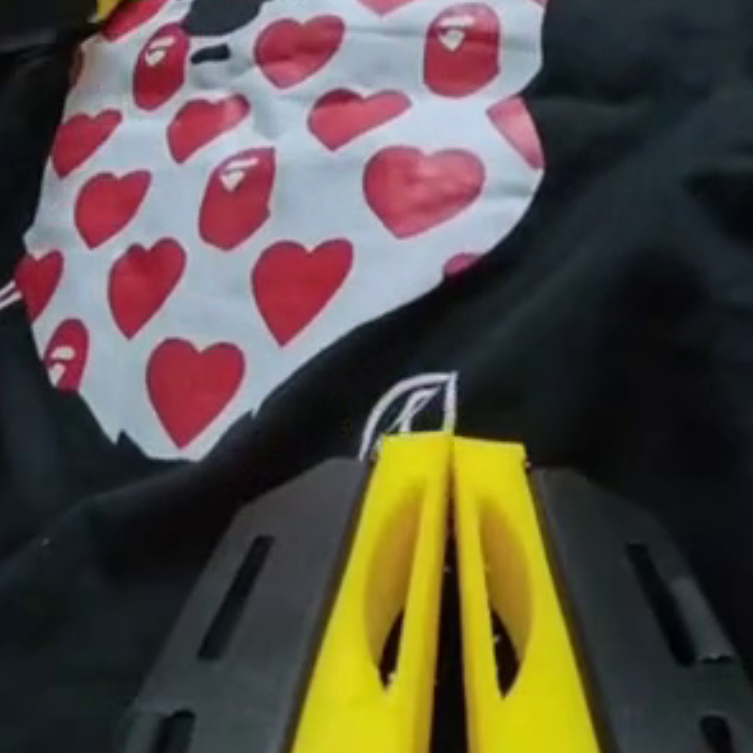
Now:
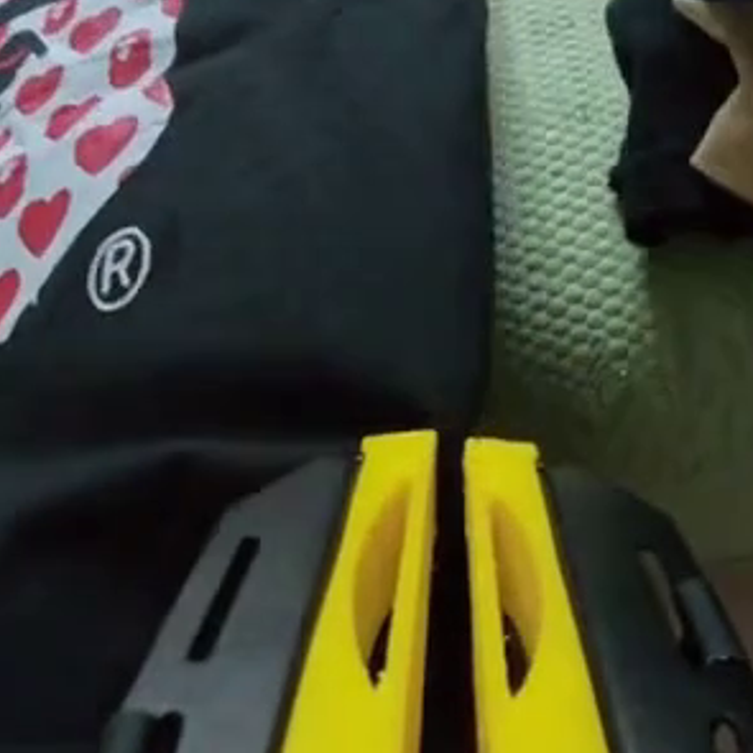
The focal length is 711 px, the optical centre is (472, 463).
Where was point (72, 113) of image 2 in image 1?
[358, 110]
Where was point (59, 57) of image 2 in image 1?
[335, 5]
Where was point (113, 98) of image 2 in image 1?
[432, 108]
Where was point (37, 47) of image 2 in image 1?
out of view
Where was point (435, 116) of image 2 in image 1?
out of view
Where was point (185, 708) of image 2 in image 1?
on the gripper
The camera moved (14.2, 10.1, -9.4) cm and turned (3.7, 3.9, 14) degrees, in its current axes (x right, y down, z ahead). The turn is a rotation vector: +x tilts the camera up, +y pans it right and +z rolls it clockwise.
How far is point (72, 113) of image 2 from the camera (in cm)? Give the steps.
Match in image 1: (358, 110)
Lens distortion: too large to triangulate
Estimated depth ≈ 34.7 cm
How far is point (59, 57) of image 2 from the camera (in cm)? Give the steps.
Match in image 1: (335, 5)
Lens distortion: too large to triangulate
Estimated depth ≈ 36.5 cm
